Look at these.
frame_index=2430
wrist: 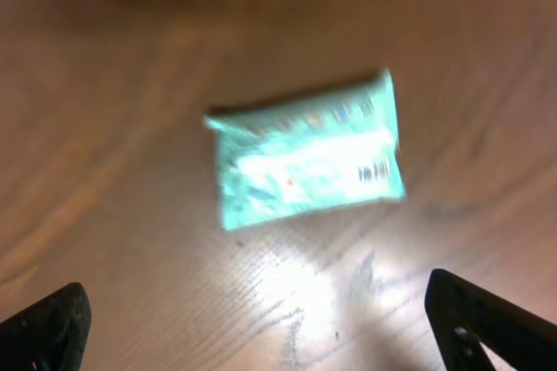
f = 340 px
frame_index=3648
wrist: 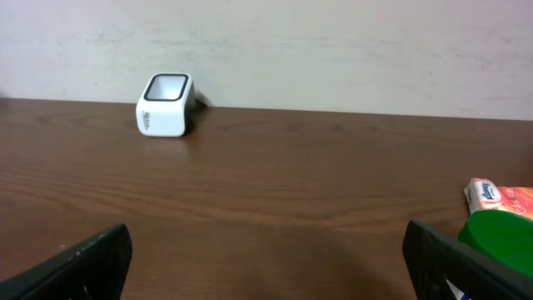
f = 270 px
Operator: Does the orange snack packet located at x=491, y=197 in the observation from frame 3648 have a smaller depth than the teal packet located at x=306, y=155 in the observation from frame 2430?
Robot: no
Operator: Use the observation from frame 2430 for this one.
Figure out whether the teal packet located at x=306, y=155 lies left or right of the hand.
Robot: right
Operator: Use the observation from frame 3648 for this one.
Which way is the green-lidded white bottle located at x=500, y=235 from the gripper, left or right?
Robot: right
